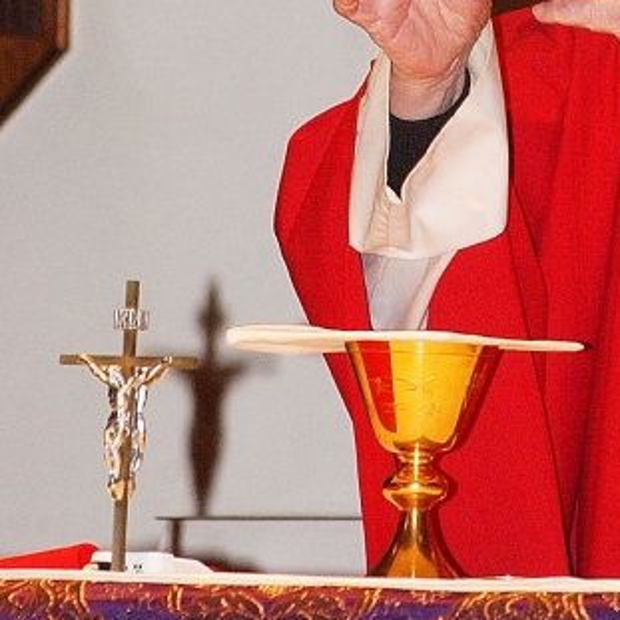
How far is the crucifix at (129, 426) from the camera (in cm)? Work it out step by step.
Endpoints: (138, 281), (114, 570)
Actual span ~ 32.9 cm
Apparent span = sqrt((138 - 114)**2 + (570 - 281)**2) = 290 px
Focal length ~ 4010 px
Depth = focal length * actual span / apparent span = 4010 * 32.9 / 290 = 454.9 cm
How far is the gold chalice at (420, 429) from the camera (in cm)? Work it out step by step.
Endpoints: (229, 345), (583, 345)
Actual span ~ 39.2 cm
Apparent span = 583 - 229 = 354 px
Depth = focal length * actual span / apparent span = 4010 * 39.2 / 354 = 444.0 cm
